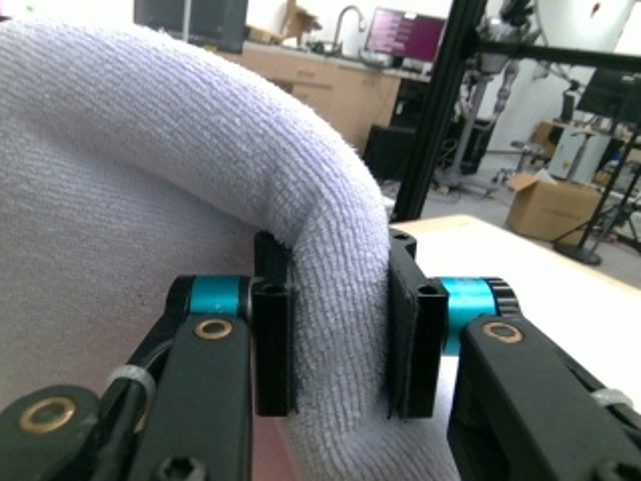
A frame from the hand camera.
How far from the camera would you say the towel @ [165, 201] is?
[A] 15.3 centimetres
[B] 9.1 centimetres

B

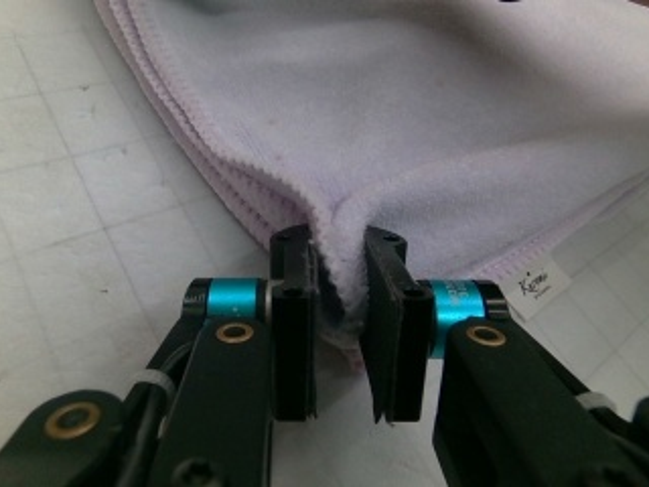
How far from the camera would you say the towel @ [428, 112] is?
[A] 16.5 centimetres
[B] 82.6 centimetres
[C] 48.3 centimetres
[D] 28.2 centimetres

A

